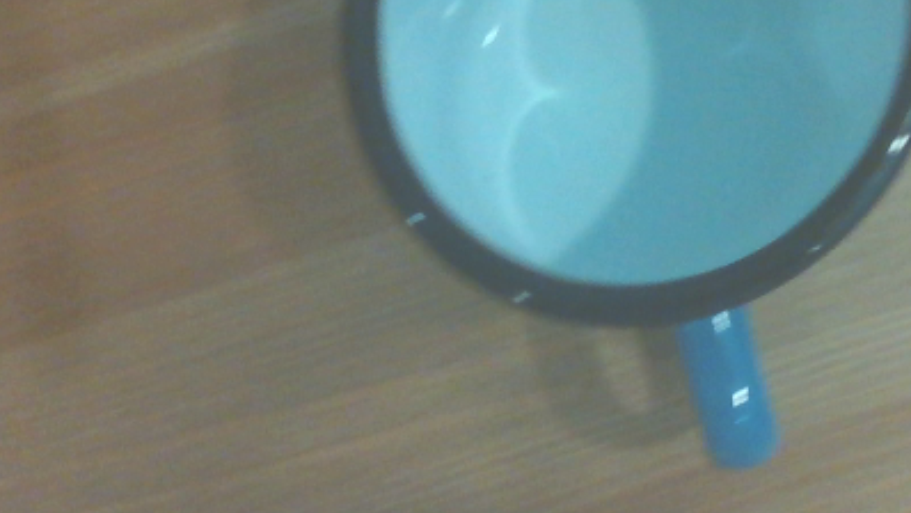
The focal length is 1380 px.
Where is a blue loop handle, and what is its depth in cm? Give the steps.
Pixel: (726, 390)
Endpoints: (694, 400), (765, 382)
Span in pixels = sqrt((765 - 694)**2 + (400 - 382)**2) = 73 px
Real span ~ 1.4 cm
Depth = focal length * real span / span in pixels = 1380 * 1.4 / 73 = 26.5 cm
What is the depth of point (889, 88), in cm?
21.7
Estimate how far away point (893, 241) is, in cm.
28.2
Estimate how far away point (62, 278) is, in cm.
29.4
